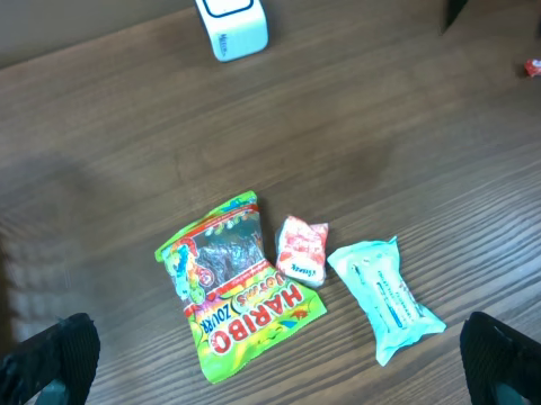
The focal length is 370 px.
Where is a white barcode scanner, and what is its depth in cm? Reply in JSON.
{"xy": [229, 29], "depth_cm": 53.1}
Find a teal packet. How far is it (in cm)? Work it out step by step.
Pixel: (364, 262)
Edges: (355, 244), (411, 343)
Size in the image = √((411 - 355)² + (343 - 244)²) = 114 px
Actual size ≈ 11.6 cm
Depth = focal length · actual size / size in the image = 370 · 11.6 / 114 = 37.6 cm
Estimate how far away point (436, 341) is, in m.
0.393
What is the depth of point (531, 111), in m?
0.519
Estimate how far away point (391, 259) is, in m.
0.402
